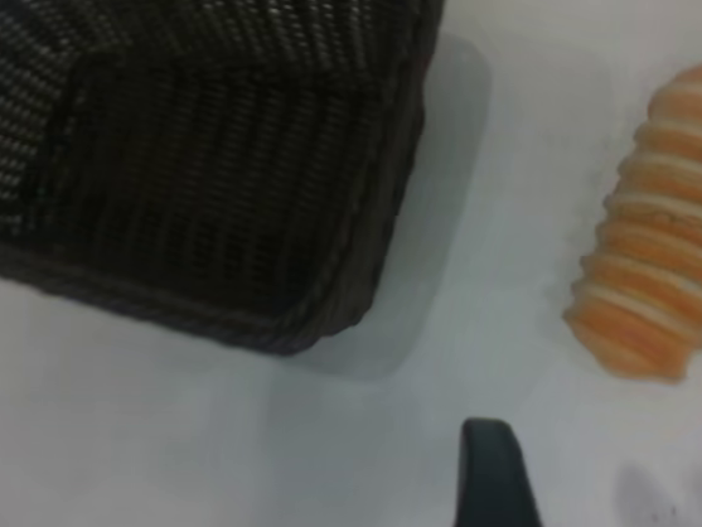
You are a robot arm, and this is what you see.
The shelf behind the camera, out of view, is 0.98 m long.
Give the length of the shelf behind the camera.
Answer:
0.98 m
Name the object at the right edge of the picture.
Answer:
A ridged piece of bread
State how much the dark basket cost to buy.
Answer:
The photo doesn't show what the basket cost, so I can't tell.
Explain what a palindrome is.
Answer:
A palindrome is a word or phrase that reads the same forwards and backwards.
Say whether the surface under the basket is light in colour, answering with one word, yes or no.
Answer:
Yes
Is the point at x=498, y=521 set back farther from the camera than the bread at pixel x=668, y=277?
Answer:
no
